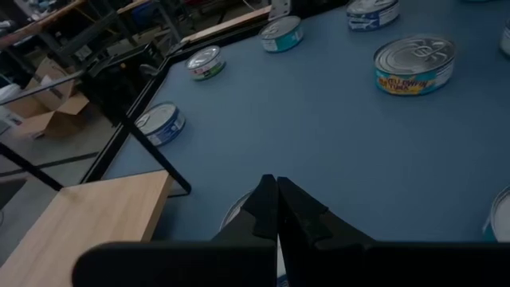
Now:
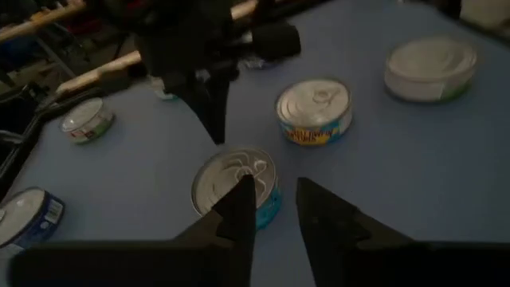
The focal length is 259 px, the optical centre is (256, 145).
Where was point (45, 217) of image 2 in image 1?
[174, 123]
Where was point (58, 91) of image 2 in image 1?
[182, 42]
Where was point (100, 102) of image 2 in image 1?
[218, 49]
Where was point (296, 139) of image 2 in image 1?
[389, 88]
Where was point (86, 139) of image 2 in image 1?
[203, 76]
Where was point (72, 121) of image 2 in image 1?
[196, 61]
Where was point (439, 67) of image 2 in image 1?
out of view
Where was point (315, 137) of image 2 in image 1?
[408, 86]
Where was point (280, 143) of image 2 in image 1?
[372, 91]
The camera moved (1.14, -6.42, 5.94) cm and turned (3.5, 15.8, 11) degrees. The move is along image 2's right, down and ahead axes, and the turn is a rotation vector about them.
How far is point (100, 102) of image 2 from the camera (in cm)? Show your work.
In image 1: (218, 49)
Lens distortion: small
With the camera's turn undone = (218, 49) rotated by (-3.5, -15.8, -11) degrees = (124, 75)
Disparity in y = 75 - 102 = -27 px
Pixels from centre = 75 - 145 = -70 px
Depth = (focal length * move down - pixels from centre * move ahead) / disparity = (259 * (-6.42) - (-70) * 5.94) / (-27) = (-1662.78 - (-415.8)) / (-27) = -1246.98 / (-27) = 46.2 cm
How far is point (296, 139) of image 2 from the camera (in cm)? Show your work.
In image 1: (389, 88)
Lens distortion: small
With the camera's turn undone = (389, 88) rotated by (-3.5, -15.8, -11) degrees = (297, 93)
Disparity in y = 93 - 139 = -46 px
Pixels from centre = 93 - 145 = -52 px
Depth = (focal length * move down - pixels from centre * move ahead) / disparity = (259 * (-6.42) - (-52) * 5.94) / (-46) = (-1662.78 - (-308.88)) / (-46) = -1353.9 / (-46) = 29.4 cm
